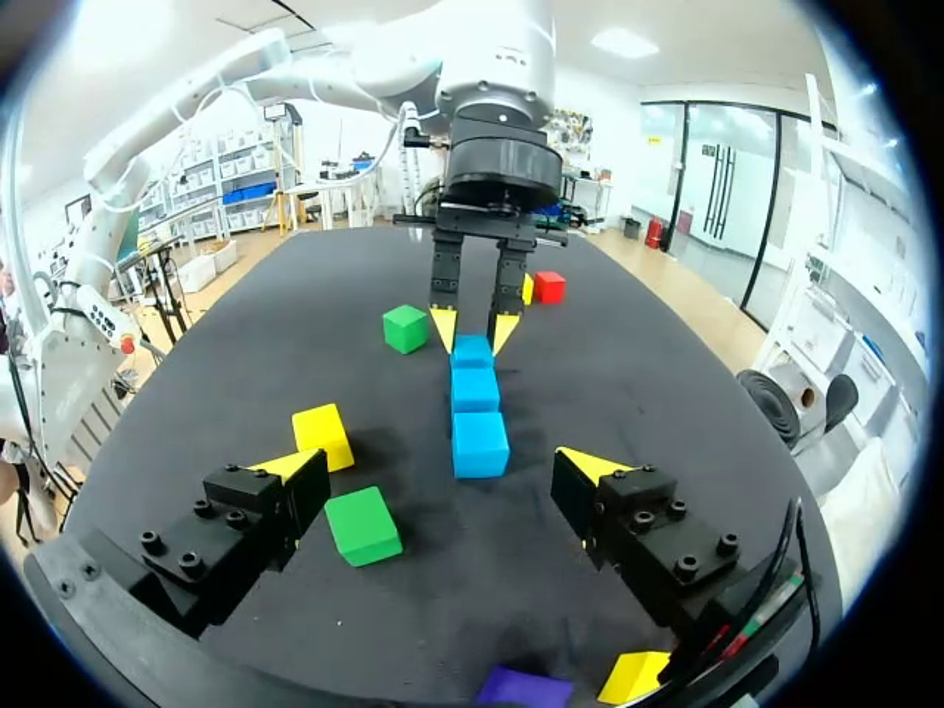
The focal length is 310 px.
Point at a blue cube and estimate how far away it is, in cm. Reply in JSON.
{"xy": [480, 441], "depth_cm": 16.9}
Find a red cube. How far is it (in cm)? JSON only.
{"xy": [549, 283], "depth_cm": 36.0}
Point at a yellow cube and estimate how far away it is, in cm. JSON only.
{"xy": [316, 427], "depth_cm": 16.8}
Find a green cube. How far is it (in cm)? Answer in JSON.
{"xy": [362, 524], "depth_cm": 12.3}
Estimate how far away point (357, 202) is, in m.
2.737
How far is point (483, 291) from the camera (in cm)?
39.3
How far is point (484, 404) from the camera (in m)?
0.199
